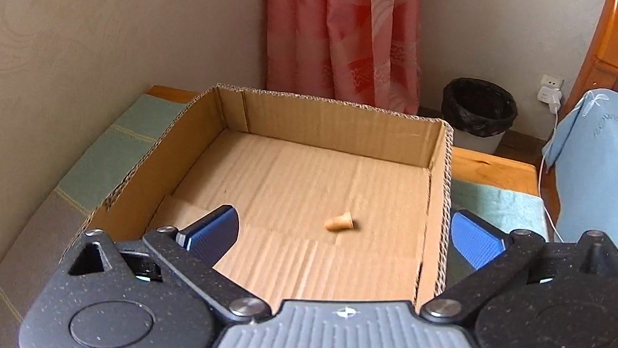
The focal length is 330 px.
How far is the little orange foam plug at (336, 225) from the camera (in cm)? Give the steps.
Real size ≈ 2.5 cm
Endpoints: (327, 229), (353, 219)
Size in pixels = √((353 − 327)² + (229 − 219)²) = 28 px
Depth = focal length × real size ÷ size in pixels = 330 × 2.5 ÷ 28 = 29.5 cm
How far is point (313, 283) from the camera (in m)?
0.241
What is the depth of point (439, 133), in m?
0.317
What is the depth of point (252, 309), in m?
0.056
